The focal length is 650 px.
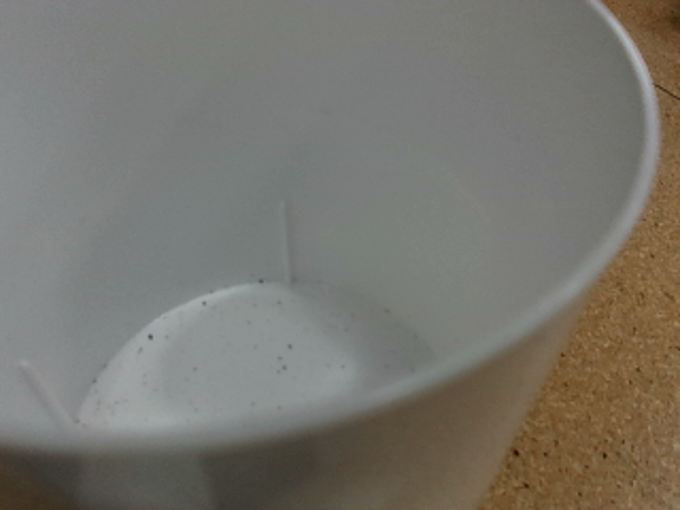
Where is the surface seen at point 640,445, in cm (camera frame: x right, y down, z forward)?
(8.6, 5.7, 19.5)

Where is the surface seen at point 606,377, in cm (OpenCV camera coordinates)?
(8.2, 3.9, 20.9)

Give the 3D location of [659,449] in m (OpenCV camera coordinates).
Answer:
(0.091, 0.058, 0.194)

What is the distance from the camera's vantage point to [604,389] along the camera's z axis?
20.6 cm

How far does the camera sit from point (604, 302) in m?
0.23

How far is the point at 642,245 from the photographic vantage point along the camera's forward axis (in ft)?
0.82

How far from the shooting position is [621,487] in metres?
0.19

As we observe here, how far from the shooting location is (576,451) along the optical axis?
19.2cm

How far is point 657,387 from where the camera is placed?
0.680 feet

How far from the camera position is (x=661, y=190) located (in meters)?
0.27

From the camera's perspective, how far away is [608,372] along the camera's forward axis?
8.27 inches

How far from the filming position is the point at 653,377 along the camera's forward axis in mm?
210
